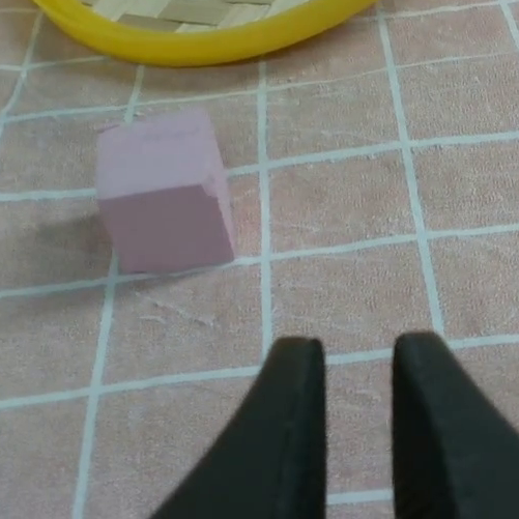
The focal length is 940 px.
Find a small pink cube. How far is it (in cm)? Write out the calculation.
Position in the image: (164, 196)
Endpoints: (149, 117), (175, 270)
Apparent span = sqrt((175 - 149)^2 + (270 - 117)^2) = 155 px
Physical span: about 4.7 cm
Depth = focal length * physical span / apparent span = 940 * 4.7 / 155 = 28.5 cm
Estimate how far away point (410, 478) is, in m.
0.10
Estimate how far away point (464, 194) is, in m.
0.29
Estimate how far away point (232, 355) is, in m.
0.26
